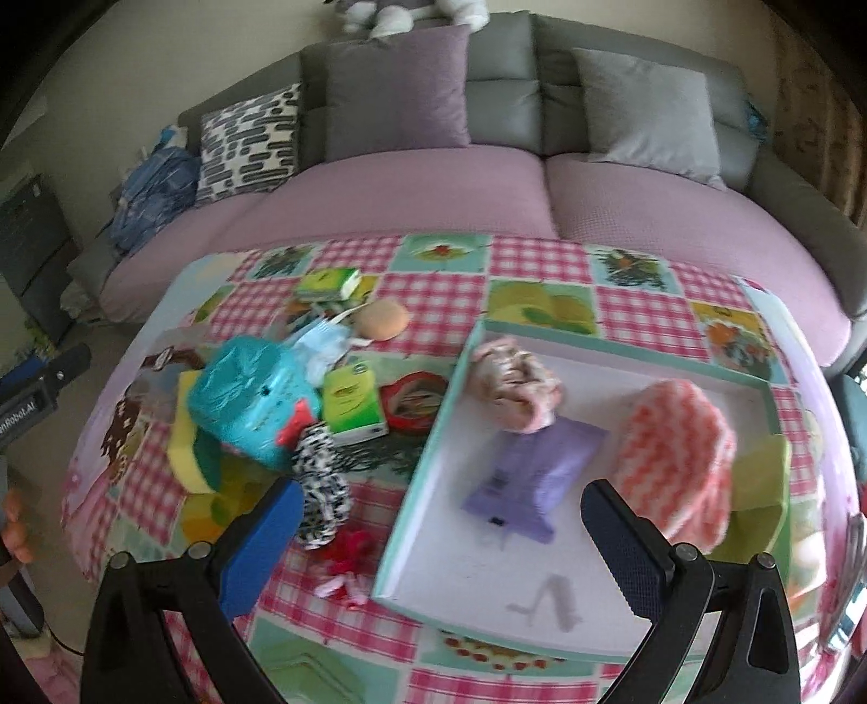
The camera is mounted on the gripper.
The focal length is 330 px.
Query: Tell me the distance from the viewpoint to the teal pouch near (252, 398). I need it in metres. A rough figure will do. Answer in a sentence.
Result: The depth of the teal pouch near (252, 398) is 0.19 m.
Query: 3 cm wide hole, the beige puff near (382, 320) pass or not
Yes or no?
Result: no
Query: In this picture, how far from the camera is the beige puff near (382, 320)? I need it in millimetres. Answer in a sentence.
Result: In this image, the depth of the beige puff near (382, 320) is roughly 316 mm.
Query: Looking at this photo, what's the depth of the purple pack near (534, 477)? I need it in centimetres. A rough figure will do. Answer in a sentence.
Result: The camera is separated from the purple pack near (534, 477) by 19 cm.
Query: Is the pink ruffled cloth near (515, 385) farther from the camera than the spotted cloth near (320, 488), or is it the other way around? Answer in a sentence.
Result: Comparing the spotted cloth near (320, 488) and the pink ruffled cloth near (515, 385), the more distant object is the pink ruffled cloth.
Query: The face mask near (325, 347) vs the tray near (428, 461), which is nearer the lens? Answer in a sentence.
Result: Of the face mask near (325, 347) and the tray near (428, 461), the shallower in depth is the tray.
